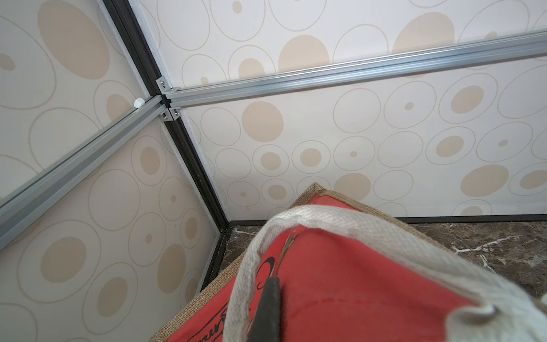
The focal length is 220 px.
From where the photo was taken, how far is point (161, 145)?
0.54 meters

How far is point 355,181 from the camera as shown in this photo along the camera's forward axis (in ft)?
2.02

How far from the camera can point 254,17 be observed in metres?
0.41

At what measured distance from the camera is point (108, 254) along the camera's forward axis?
388 mm

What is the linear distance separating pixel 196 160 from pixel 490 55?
0.66m

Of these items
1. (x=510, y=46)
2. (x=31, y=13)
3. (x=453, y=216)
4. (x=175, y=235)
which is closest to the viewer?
(x=31, y=13)

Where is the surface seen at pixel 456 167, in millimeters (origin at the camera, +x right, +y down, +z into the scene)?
(471, -9, 546)

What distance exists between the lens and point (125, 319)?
0.41 m

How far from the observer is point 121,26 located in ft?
1.38

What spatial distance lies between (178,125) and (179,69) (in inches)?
4.86

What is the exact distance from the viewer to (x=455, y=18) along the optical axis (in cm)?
36.8

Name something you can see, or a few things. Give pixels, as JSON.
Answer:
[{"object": "white handle", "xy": [342, 225]}]

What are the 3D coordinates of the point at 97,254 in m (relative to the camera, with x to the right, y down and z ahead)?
(-0.290, 0.129, 0.371)

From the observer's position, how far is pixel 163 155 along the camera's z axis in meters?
0.54

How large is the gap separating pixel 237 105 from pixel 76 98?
0.29m

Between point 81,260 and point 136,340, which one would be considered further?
point 136,340

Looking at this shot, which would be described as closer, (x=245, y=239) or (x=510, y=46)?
(x=510, y=46)

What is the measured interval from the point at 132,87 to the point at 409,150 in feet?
2.12
